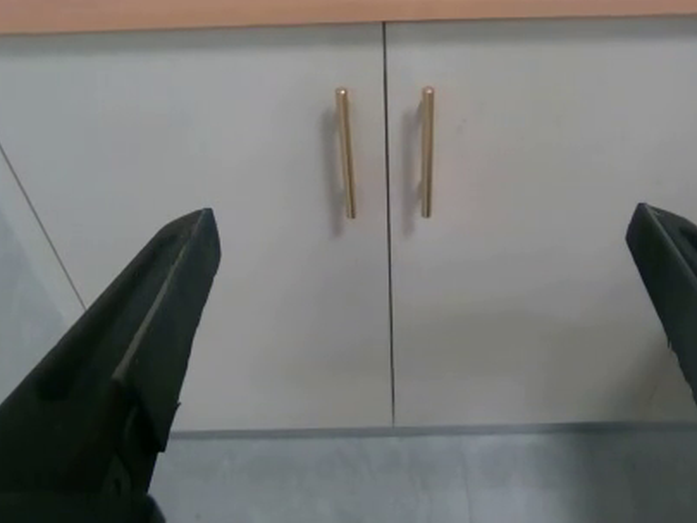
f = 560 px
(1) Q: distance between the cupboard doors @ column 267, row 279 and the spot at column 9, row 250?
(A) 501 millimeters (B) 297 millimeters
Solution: (B)
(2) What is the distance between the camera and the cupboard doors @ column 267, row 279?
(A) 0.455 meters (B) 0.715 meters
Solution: (B)
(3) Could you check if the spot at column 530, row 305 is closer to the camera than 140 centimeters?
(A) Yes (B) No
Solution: (A)
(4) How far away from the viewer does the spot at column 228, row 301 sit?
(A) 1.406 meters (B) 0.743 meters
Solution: (B)
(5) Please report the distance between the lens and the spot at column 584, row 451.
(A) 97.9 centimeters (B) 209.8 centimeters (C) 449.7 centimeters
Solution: (A)
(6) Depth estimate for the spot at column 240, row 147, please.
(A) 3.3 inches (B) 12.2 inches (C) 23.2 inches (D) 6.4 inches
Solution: (C)
